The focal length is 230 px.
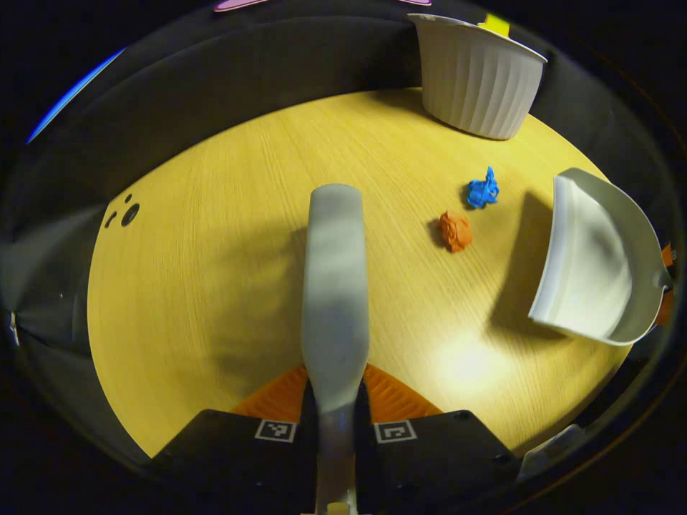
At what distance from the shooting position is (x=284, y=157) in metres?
0.244

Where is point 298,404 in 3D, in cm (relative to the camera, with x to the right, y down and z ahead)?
(-2.0, 7.7, 8.3)

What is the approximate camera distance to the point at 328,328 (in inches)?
3.85

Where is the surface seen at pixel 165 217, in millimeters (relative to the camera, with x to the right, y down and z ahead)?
(-230, -62, 227)

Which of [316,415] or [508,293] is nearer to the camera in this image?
[316,415]

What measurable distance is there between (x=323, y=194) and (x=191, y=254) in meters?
0.168

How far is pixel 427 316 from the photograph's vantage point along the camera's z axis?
0.164 meters

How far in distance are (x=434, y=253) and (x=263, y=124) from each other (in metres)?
0.321

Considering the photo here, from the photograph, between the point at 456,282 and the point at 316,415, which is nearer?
the point at 316,415

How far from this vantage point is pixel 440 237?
0.188m

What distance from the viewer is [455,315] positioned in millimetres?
162

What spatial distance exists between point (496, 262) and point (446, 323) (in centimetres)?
8.0

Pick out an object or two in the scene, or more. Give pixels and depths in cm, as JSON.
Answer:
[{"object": "small broom", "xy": [334, 286], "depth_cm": 10.7}]

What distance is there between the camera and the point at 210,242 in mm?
205

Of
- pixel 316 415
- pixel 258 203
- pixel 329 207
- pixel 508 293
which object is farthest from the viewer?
pixel 258 203

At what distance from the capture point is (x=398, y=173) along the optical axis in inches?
8.65

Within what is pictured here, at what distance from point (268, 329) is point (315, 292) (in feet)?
0.302

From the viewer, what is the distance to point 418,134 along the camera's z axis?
246mm
